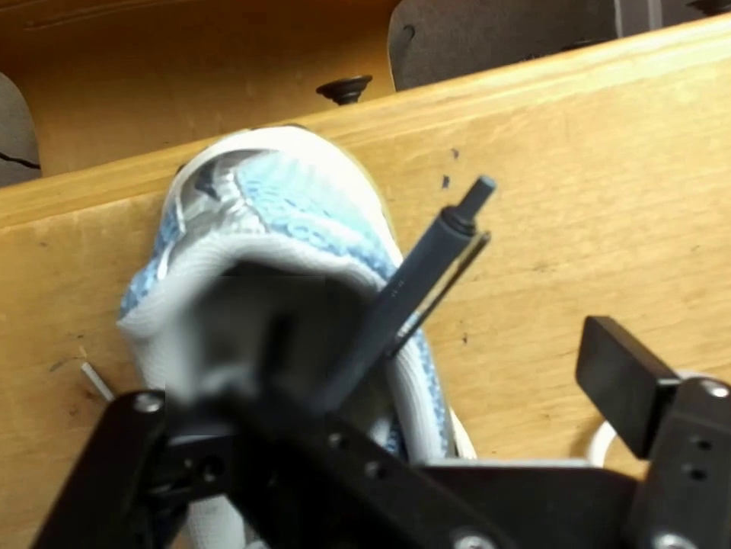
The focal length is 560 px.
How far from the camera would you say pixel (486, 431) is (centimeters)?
26.1 cm.
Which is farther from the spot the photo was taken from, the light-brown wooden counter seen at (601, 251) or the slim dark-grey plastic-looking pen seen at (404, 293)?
The light-brown wooden counter.
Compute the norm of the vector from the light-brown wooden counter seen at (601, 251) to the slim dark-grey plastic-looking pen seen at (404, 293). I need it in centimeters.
14.1 cm.
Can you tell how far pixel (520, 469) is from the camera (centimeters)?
9.7 cm.
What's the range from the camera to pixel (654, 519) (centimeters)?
7.5 cm.
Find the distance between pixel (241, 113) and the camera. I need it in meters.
0.548 m.
